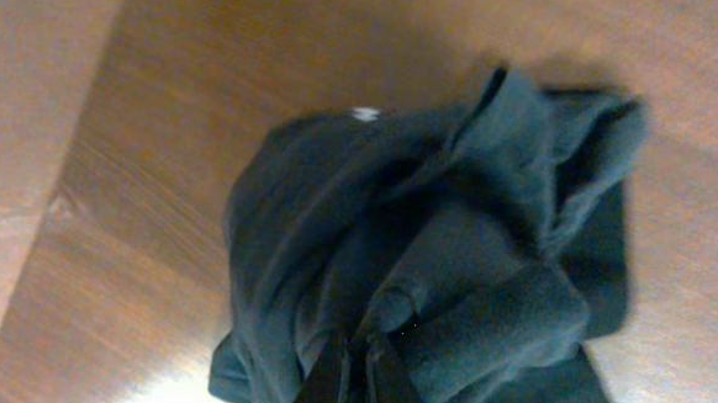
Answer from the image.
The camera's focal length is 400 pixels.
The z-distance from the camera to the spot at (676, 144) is 28.4 cm.
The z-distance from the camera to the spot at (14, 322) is 39.5 cm.
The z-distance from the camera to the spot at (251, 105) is 34.4 cm.
